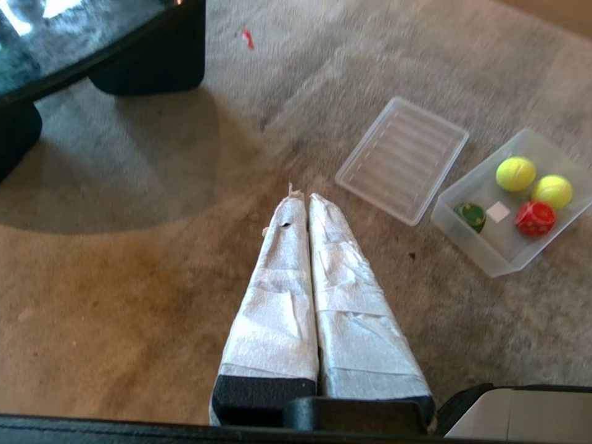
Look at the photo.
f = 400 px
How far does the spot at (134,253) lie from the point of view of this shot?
72.3 centimetres
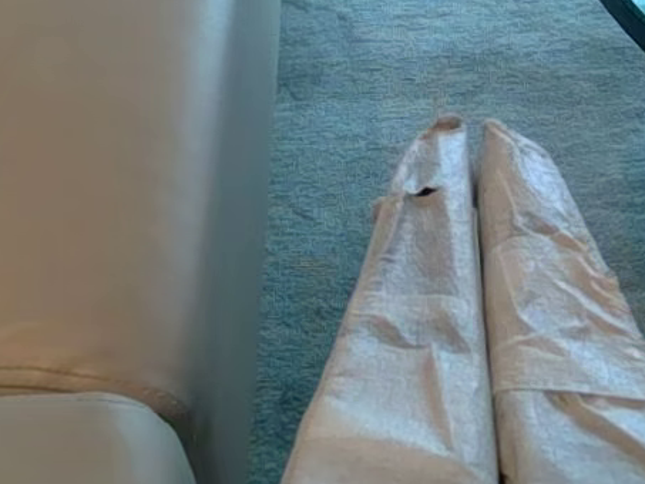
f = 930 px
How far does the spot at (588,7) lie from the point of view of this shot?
132.5 centimetres
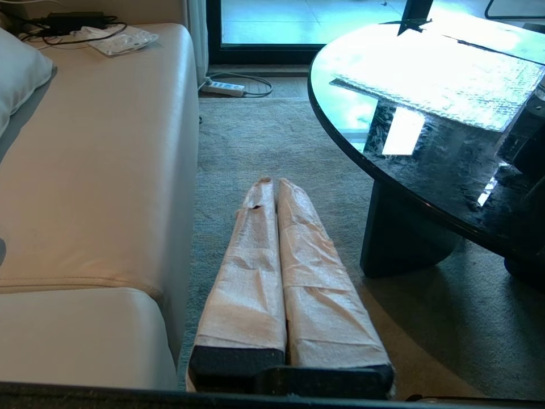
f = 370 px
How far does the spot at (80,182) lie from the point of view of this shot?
46.6 centimetres
